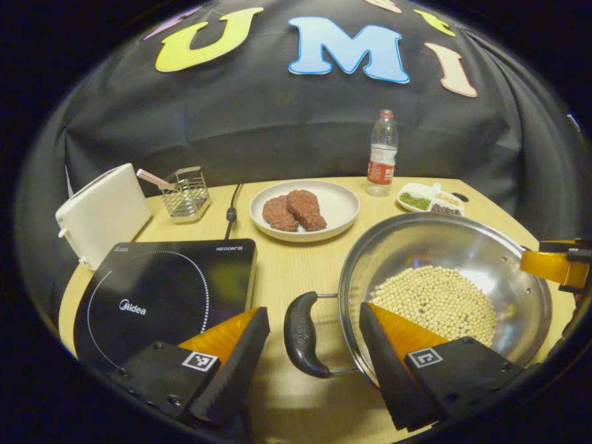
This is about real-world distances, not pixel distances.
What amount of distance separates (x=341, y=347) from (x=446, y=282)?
16.8 centimetres

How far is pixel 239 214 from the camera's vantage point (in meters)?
0.41

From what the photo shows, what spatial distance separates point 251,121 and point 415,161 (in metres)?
0.48

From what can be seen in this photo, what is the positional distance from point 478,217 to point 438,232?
10.48 inches

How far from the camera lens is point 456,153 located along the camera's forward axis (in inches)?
17.81

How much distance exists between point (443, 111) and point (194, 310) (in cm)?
76.0

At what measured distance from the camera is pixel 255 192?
0.50 meters

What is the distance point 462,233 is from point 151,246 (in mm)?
454

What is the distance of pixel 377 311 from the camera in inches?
4.89

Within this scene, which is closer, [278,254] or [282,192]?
[278,254]

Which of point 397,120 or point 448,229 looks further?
point 397,120

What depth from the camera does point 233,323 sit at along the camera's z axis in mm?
115

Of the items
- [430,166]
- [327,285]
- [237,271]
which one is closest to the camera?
[237,271]

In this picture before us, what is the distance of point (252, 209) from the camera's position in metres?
0.37

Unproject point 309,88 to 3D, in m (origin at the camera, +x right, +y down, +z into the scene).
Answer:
(0.028, -0.389, 0.395)

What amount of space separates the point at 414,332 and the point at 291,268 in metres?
0.20

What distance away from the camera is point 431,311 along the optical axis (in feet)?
0.55

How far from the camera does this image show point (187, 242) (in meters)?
0.24

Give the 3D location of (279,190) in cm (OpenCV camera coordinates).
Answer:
(-3.9, -8.1, 43.8)

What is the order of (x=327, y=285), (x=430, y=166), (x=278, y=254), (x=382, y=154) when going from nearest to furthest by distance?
(x=327, y=285), (x=278, y=254), (x=382, y=154), (x=430, y=166)

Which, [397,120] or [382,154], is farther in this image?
[397,120]

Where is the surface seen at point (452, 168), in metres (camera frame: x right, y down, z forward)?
(0.522, -0.211, 0.488)

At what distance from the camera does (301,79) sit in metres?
0.38
